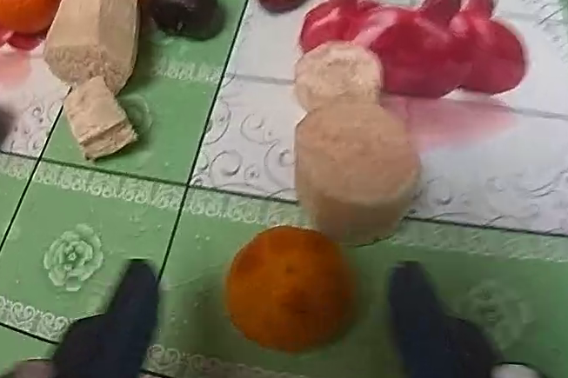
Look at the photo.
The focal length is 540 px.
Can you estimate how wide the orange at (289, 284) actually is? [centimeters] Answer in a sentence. I'd say 3.1 cm.
